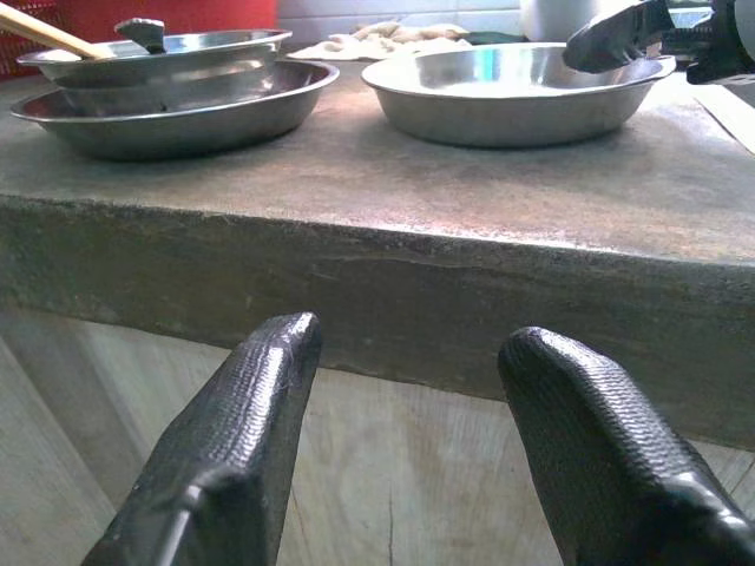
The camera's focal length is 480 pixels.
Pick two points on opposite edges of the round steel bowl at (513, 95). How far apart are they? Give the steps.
Physical size ~ 13.1 cm
Edges: (378, 95), (645, 95)
Size in pixels = 645 - 378 = 267 px
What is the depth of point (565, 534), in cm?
7.5
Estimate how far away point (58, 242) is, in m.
0.23
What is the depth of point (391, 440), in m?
0.27
